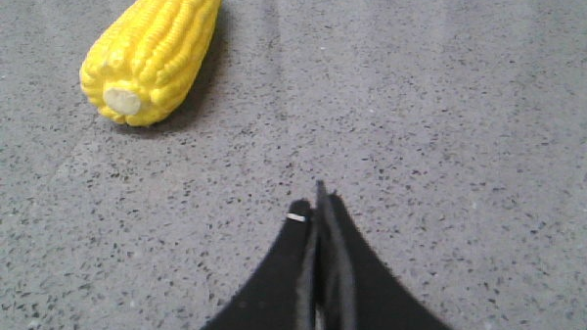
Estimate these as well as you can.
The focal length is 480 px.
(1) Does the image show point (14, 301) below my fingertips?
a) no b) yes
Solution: b
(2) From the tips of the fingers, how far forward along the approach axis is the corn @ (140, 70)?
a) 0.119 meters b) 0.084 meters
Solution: a
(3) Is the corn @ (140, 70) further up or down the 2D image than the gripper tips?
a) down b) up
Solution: b
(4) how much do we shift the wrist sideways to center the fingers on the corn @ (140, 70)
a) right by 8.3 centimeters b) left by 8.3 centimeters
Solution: b
